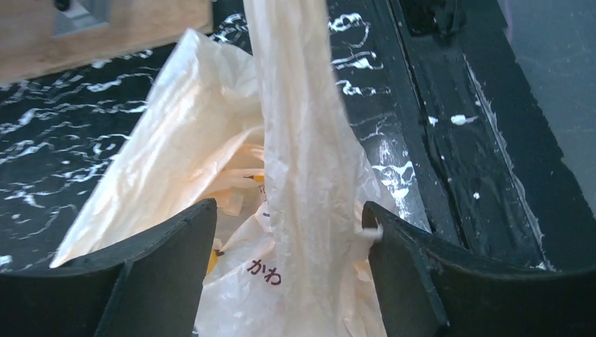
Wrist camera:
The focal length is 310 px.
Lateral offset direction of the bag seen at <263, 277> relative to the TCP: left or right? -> left
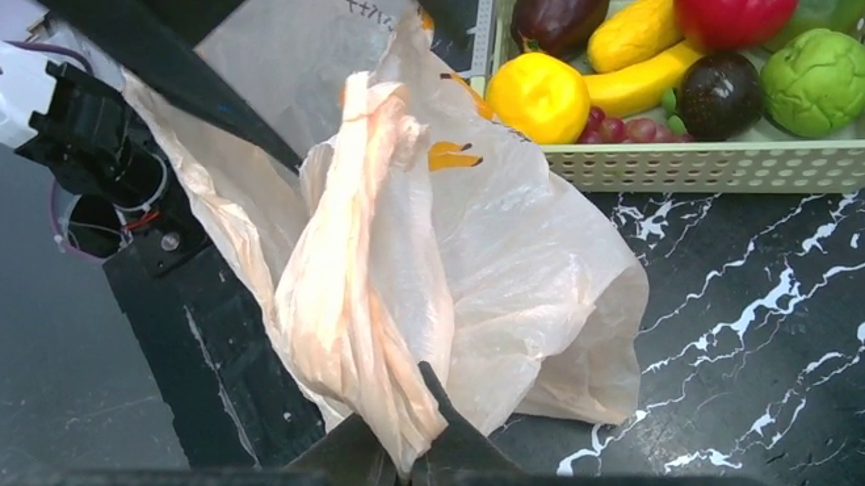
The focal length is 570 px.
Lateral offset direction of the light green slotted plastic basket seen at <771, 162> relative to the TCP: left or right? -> right
